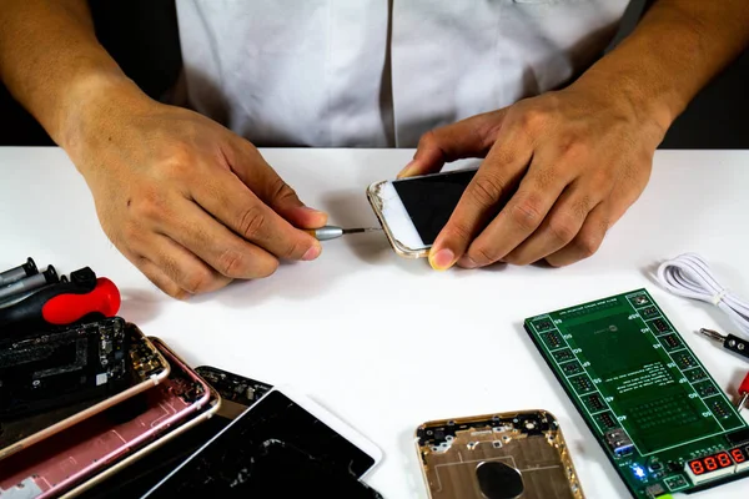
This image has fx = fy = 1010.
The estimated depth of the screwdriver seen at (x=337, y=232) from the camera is 560 mm.
